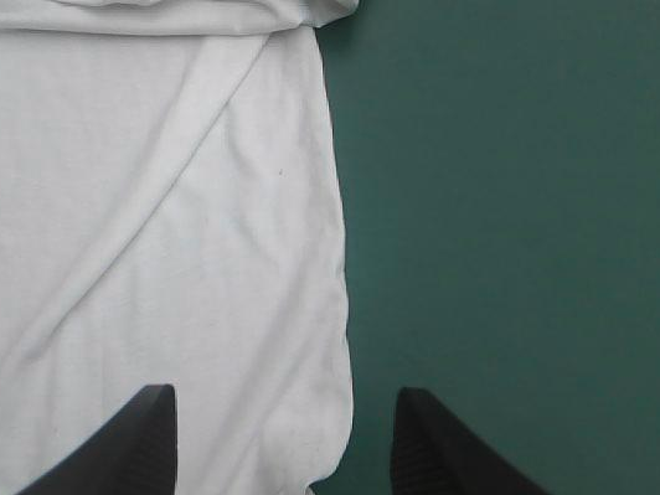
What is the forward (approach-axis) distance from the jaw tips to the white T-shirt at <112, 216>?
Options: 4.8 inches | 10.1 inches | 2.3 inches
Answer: 10.1 inches
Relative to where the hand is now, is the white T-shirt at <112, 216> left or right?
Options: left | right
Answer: left
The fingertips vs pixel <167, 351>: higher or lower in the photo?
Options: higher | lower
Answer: lower
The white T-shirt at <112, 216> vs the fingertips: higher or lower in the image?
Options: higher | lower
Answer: higher
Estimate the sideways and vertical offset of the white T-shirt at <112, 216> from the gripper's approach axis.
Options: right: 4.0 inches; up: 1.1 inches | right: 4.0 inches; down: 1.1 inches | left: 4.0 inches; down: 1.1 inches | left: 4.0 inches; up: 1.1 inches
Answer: left: 4.0 inches; down: 1.1 inches
